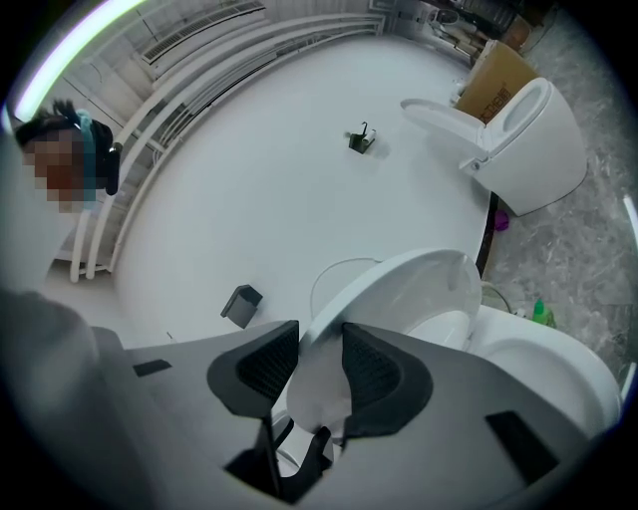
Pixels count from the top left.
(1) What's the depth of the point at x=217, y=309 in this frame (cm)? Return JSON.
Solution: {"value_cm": 72.5}
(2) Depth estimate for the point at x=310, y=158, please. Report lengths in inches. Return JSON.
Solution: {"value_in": 32.6}
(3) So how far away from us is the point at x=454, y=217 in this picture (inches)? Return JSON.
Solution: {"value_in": 28.4}
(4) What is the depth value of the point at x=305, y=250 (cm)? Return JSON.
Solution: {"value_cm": 74.5}
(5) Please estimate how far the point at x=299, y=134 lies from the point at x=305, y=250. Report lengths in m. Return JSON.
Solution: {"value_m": 0.783}
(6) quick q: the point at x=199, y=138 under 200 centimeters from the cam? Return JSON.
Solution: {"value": true}
